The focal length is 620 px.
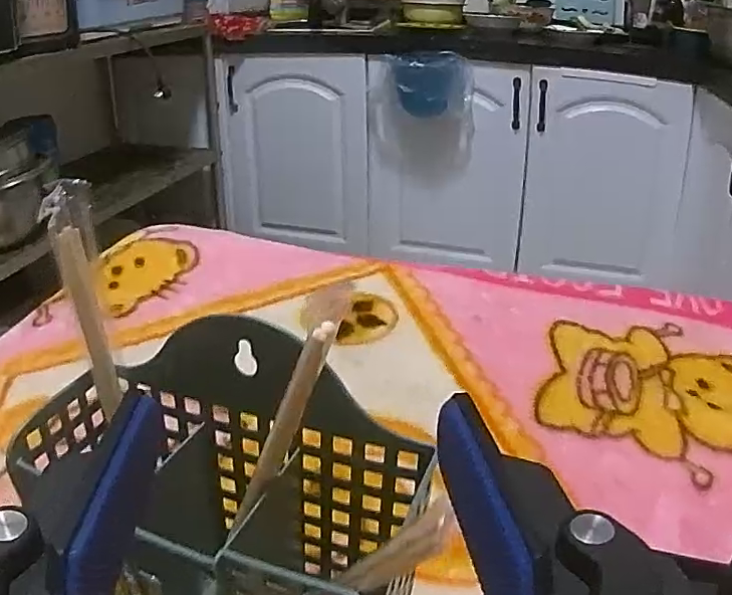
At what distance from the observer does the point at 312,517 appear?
283mm

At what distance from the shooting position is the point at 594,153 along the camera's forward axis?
4.608ft

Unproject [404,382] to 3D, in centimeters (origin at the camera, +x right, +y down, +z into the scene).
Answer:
(3.0, 6.7, 48.3)

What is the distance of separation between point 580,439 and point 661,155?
1.178 m

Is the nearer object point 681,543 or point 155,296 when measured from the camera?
point 681,543

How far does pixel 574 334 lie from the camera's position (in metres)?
0.542

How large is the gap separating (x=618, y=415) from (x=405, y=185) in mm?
1223

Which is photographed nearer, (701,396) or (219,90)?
(701,396)

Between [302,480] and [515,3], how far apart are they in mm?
1741

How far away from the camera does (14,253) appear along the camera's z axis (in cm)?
101.8

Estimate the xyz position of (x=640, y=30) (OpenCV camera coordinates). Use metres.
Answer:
(0.820, -0.751, 1.550)

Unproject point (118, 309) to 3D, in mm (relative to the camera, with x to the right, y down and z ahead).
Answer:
(-244, 14, 579)

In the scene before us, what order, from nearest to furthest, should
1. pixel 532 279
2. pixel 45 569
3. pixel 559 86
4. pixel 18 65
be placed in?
pixel 45 569 → pixel 532 279 → pixel 18 65 → pixel 559 86

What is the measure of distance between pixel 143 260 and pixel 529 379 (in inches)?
17.00

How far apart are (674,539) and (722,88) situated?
3.433 feet

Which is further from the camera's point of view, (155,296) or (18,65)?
(18,65)

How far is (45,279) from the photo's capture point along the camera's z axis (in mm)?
1268

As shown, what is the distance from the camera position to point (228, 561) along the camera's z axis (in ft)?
0.673

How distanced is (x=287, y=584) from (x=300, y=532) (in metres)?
0.082

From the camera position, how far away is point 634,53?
1298 millimetres

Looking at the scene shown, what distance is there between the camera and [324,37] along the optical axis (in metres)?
1.462

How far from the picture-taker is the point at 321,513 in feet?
0.920

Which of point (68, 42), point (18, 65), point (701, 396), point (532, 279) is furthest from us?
point (68, 42)
